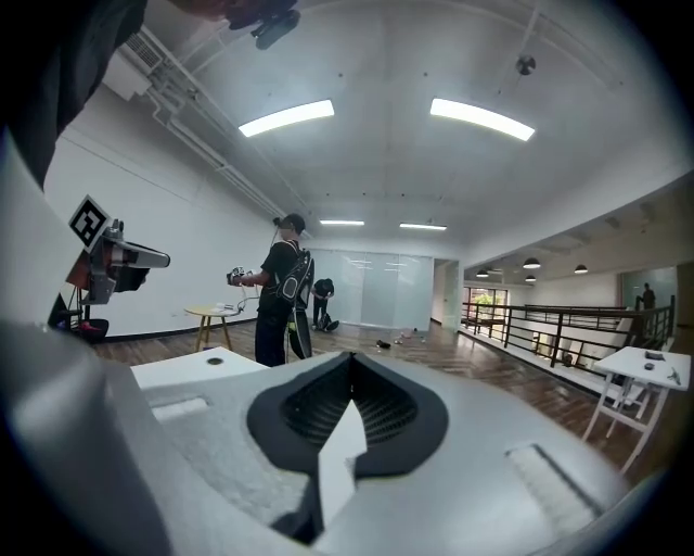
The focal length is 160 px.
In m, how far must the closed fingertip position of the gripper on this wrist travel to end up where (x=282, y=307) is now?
1.173

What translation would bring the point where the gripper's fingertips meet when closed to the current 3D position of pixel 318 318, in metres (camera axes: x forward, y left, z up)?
(3.517, 0.770, -0.893)

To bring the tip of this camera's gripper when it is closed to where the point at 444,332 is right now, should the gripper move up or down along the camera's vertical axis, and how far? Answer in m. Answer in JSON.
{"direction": "down", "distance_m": 1.447}

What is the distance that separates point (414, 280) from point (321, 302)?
99.86 inches

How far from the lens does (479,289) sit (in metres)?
4.337

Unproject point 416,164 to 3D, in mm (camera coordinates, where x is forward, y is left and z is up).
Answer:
(2583, -1186, 2074)

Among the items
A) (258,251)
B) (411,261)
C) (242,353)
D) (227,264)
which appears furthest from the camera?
(411,261)

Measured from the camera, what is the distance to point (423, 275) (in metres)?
4.297

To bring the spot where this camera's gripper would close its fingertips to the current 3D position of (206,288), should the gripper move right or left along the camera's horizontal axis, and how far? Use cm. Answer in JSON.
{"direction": "left", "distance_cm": 236.1}

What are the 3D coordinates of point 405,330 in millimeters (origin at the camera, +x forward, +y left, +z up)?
(3751, -1257, -1288)

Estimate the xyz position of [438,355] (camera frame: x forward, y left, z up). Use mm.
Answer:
(2434, -1444, -1321)

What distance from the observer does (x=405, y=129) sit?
192.1cm

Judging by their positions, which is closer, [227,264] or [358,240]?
[227,264]

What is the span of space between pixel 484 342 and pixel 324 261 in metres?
4.638

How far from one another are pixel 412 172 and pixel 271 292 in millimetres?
3247

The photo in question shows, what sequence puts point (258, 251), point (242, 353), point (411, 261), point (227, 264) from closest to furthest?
point (242, 353)
point (227, 264)
point (258, 251)
point (411, 261)

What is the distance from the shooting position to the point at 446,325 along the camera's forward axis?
4418mm

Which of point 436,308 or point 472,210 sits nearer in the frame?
point 472,210

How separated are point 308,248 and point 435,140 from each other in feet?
13.648

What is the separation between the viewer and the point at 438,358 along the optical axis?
229.9 cm

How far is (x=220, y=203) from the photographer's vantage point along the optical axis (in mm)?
2191

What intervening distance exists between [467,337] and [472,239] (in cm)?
255.2

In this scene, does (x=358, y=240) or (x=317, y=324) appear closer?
(x=317, y=324)

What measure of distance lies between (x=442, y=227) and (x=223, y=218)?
4358 millimetres

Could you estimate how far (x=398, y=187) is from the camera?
10.892 ft

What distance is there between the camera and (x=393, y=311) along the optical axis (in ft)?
14.239

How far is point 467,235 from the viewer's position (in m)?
4.046
